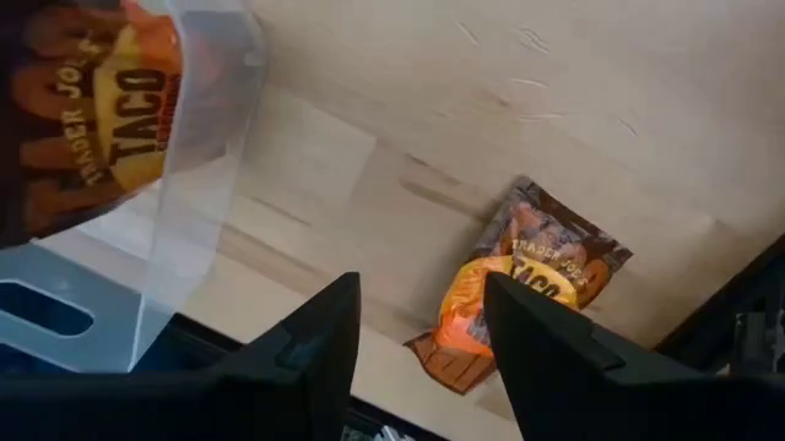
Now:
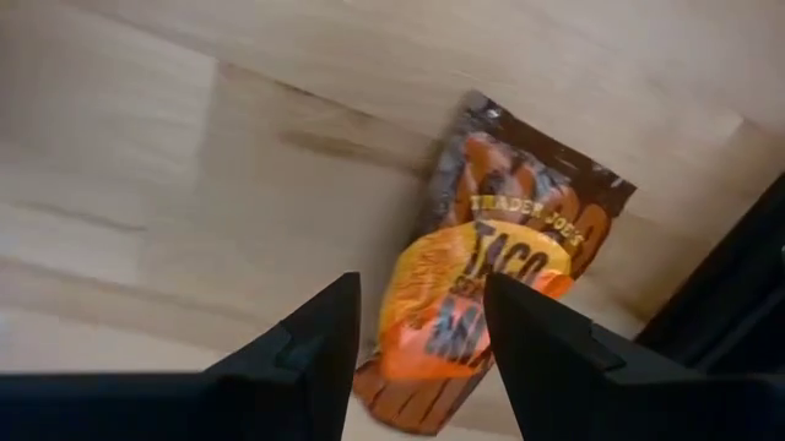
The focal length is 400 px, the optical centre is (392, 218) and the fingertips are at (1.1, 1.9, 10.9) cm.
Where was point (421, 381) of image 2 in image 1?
[461, 352]
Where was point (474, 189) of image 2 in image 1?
[514, 235]
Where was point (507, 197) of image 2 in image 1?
[536, 244]
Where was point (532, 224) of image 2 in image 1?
[552, 264]
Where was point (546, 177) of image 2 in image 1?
[565, 235]
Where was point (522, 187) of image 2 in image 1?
[547, 239]
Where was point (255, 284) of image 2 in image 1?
[364, 270]
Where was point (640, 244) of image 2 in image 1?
[636, 295]
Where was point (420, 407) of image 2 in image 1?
[457, 370]
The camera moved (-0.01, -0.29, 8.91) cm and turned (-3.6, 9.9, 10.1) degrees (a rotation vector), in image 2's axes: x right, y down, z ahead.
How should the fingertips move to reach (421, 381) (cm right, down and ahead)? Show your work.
Match in image 1: (461, 352)
Lens distortion: small
With the camera's turn undone = (461, 352) rotated by (3.6, -9.9, -10.1) degrees = (410, 315)
Disparity in y = 315 − 381 = -66 px
Pixels from centre = 315 − 218 = 97 px
Depth = (focal length × move down − pixels from centre × move ahead) / disparity = (400 × (-0.29) − 97 × 8.91) / (-66) = (-116 − 864.27) / (-66) = -980.27 / (-66) = 14.9 cm
Right of the camera = (x − centre x) × depth / focal length = (421 − 392) × 14.9 / 400 = 1.1 cm
Down from the camera = (y − centre y) × depth / focal length = (381 − 218) × 14.9 / 400 = 6.1 cm
From the fingertips = (right, down, depth) − fingertips = (1.1, 6.1, 14.9) − (1.1, 1.9, 10.9) = (0.0, 4.2, 4.0) cm
Is that point where the fingertips would close? no
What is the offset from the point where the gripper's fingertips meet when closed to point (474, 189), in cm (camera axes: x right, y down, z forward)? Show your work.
Match in image 1: (514, 235)
Lens distortion: small
With the camera's turn undone = (514, 235) rotated by (3.6, -9.9, -10.1) degrees = (441, 195)
Disparity in x = 441 − 474 = -33 px
Pixels from centre = 441 − 392 = 49 px
Depth = (focal length × move right − pixels from centre × move ahead) / disparity = (400 × (-0.01) − 49 × 8.91) / (-33) = (-4 − 436.59) / (-33) = -440.59 / (-33) = 13.4 cm
Right of the camera = (x − centre x) × depth / focal length = (474 − 392) × 13.4 / 400 = 2.7 cm
Down from the camera = (y − centre y) × depth / focal length = (189 − 218) × 13.4 / 400 = -1.0 cm
From the fingertips = (right, down, depth) − fingertips = (2.7, -1.0, 13.4) − (1.1, 1.9, 10.9) = (1.6, -2.9, 2.5) cm
Is that point where the fingertips would close? no
